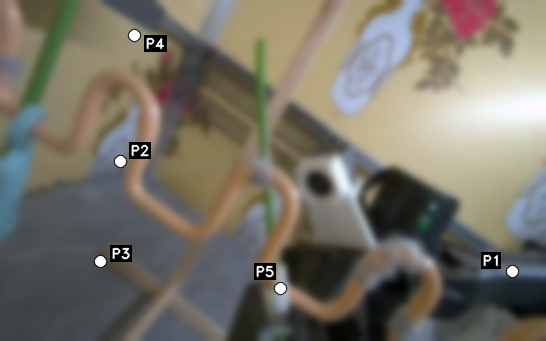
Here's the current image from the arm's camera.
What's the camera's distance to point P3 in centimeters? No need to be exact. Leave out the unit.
41
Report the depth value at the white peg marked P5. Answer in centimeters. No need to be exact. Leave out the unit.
8
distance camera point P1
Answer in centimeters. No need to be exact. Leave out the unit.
23
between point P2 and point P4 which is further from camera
point P2
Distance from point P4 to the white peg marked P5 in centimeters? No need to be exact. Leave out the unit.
58
